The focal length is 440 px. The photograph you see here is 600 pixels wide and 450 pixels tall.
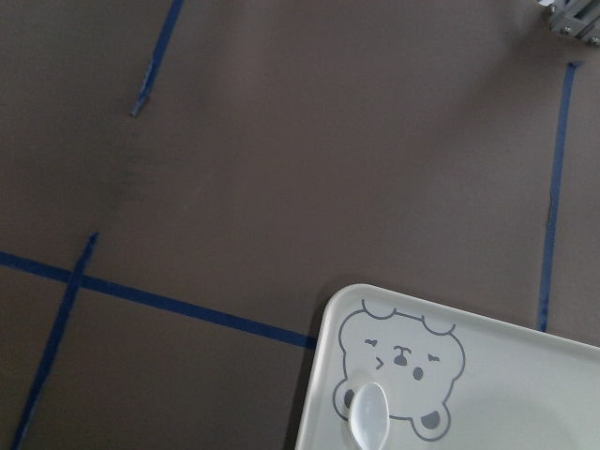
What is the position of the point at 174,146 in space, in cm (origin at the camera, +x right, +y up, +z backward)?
(-11.2, 7.2, -38.9)

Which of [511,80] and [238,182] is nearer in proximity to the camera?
[238,182]

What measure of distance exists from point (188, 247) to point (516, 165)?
322 millimetres

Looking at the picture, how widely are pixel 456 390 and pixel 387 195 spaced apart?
18.0 centimetres

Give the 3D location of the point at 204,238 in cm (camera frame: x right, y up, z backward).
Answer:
(-8.2, -0.9, -37.5)

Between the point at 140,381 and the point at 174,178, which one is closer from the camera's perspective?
the point at 140,381

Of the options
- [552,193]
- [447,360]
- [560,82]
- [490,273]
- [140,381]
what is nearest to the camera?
[140,381]

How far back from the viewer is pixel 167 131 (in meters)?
0.391

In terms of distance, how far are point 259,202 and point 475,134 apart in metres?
0.224

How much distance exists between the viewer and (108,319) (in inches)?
13.84

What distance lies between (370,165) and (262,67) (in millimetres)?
139

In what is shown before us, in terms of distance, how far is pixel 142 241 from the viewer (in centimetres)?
36.8

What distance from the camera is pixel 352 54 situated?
431 mm

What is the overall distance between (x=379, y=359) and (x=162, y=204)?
0.227m

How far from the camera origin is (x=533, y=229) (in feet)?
1.364

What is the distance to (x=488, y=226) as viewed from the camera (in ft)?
1.347

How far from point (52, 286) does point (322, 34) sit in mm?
336

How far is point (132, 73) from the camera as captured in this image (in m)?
0.398

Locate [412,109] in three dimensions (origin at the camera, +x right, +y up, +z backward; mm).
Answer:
(109, 116, -427)

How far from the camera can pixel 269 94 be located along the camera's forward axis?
411 mm

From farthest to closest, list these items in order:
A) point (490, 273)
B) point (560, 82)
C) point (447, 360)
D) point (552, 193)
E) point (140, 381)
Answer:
1. point (560, 82)
2. point (552, 193)
3. point (490, 273)
4. point (447, 360)
5. point (140, 381)

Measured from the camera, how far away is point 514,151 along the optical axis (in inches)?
16.97

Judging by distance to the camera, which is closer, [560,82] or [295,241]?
[295,241]
